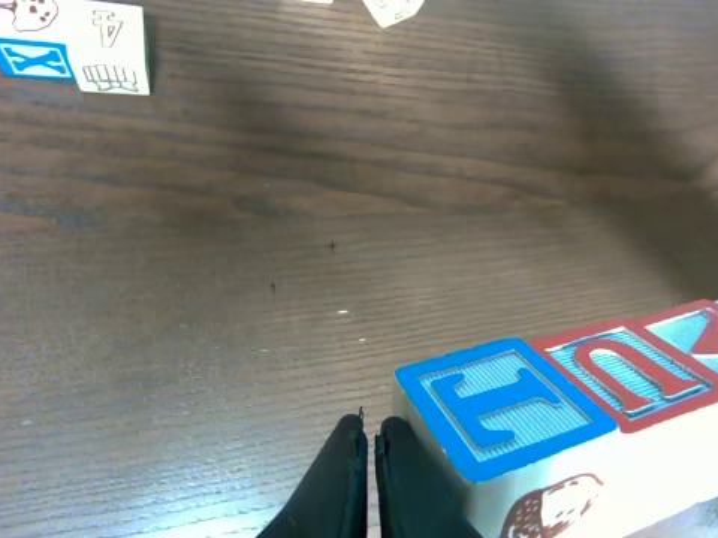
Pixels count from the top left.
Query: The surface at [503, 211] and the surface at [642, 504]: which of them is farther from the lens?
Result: The surface at [503, 211] lies farther out.
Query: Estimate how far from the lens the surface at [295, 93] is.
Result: Its depth is about 26.8 cm.
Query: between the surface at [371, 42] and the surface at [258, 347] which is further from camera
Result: The more distant is the surface at [371, 42].
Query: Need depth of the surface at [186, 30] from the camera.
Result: It's roughly 25.6 cm from the lens.
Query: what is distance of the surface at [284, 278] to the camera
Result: About 24.8 cm from the camera.
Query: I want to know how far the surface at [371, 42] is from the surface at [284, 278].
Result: Looks like 15.3 cm.
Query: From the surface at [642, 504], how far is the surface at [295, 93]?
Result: 24.4 cm
